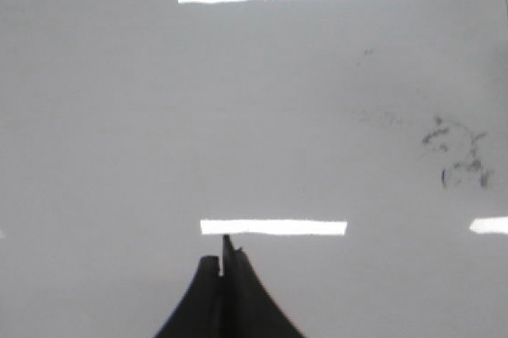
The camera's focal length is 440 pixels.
lateral correction for the board at column 68, row 123 - left by 0.13 m
sensor-to-board at column 68, row 123 distance - 0.38 m
